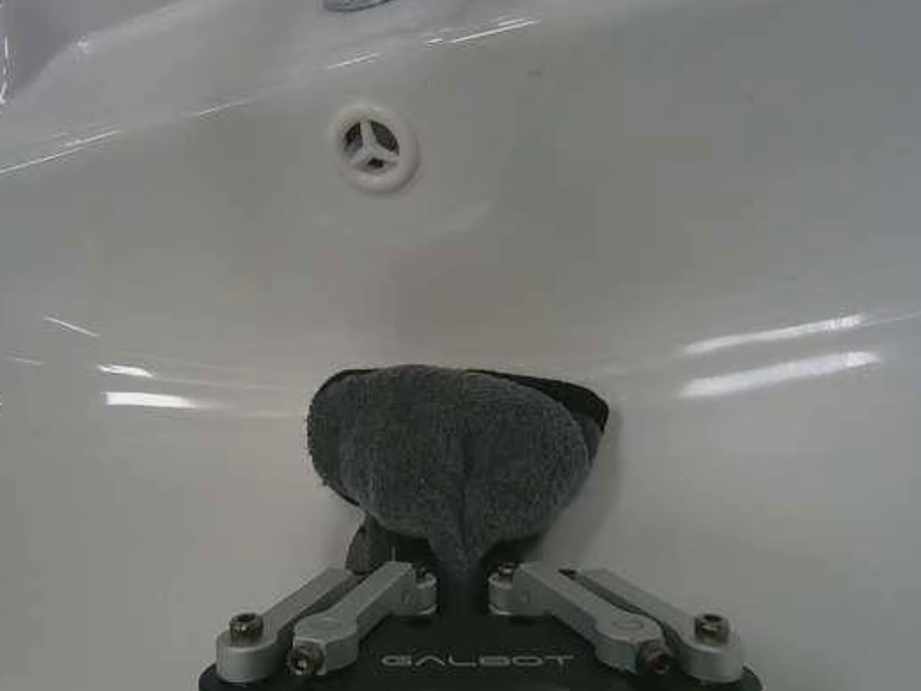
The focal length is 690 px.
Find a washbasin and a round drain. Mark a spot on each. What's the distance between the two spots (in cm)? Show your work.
Washbasin: at (689, 190), depth ≈ 19.7 cm
Round drain: at (375, 142), depth ≈ 21.7 cm
Offset in the image plane ≈ 9.3 cm
Depth offset = 21.7 − 19.7 = 2.0 cm
Straight-line distance = √(offset in the image plane² + depth offset²) = √(9.3² + 2.0²) = 9.5 cm
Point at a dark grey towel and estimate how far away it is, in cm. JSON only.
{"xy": [465, 460], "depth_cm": 16.9}
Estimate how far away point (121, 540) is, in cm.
26.9
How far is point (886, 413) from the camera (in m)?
0.189
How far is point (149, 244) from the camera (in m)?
0.262
